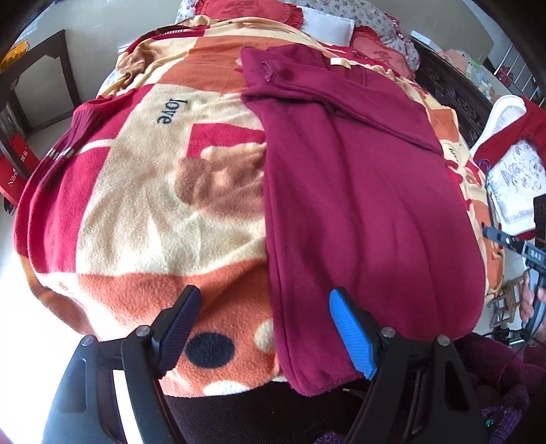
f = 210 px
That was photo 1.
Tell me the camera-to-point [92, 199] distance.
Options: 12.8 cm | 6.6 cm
12.8 cm
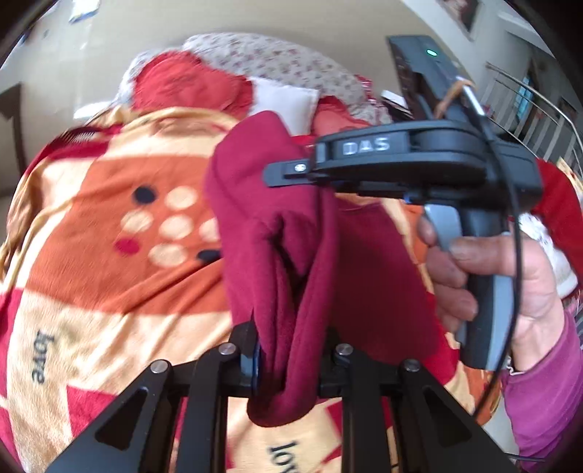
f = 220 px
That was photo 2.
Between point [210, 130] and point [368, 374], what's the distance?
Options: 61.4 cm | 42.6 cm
42.6 cm
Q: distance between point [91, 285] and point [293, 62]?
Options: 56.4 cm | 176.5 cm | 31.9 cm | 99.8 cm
99.8 cm
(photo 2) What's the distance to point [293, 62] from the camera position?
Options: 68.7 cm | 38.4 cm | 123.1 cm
68.7 cm
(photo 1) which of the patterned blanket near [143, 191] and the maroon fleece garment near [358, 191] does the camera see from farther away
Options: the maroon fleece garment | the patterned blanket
the maroon fleece garment
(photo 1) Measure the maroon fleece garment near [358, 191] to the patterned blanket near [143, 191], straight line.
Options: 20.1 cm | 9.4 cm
20.1 cm
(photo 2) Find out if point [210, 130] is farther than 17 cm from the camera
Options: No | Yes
Yes
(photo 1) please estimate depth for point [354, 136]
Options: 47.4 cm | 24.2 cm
24.2 cm
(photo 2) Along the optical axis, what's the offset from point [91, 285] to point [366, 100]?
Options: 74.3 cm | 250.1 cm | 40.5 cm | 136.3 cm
74.3 cm
